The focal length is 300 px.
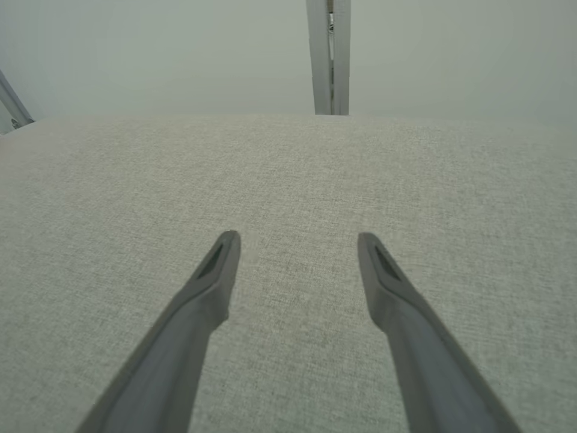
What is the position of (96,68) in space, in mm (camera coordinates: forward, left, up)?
(743, 494, 382)

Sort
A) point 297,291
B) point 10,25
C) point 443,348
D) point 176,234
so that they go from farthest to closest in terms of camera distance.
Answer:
point 10,25, point 176,234, point 297,291, point 443,348

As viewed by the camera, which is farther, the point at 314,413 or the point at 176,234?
the point at 176,234

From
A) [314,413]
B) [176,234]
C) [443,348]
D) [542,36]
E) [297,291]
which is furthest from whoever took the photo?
[542,36]

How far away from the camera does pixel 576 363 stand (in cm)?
12.6

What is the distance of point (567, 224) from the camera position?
18.2 cm

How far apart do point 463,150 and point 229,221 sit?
8.21 inches

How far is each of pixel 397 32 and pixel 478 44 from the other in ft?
0.447

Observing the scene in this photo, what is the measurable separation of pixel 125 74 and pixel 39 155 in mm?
478

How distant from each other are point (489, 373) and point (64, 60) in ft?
3.422

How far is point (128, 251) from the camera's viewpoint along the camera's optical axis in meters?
0.206

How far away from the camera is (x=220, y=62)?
0.642 m

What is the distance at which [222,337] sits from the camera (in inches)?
6.05

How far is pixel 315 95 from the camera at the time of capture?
639 mm

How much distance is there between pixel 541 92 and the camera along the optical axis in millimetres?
509

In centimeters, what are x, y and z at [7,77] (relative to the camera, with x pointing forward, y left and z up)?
(85.2, 85.2, 42.0)

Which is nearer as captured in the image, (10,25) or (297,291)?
(297,291)

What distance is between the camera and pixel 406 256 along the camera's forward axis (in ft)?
0.577

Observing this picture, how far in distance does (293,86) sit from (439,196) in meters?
0.508

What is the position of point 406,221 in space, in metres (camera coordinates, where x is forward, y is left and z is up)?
(0.196, -0.078, -0.003)

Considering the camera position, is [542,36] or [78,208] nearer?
[78,208]

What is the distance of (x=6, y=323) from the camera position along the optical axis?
18.0 cm
